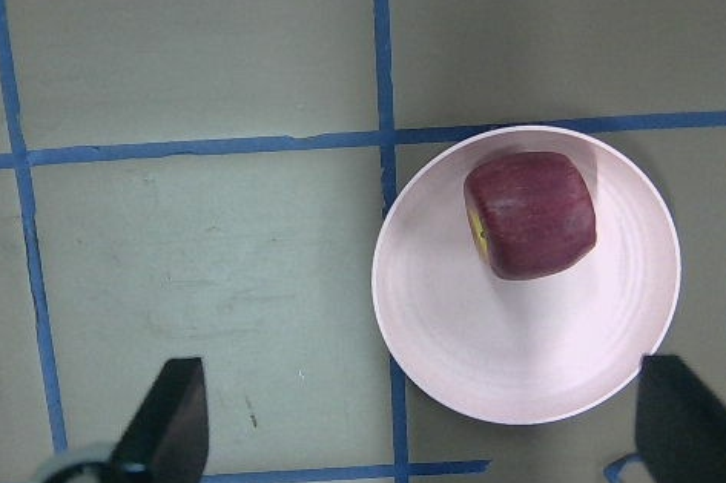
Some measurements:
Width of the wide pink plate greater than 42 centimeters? no
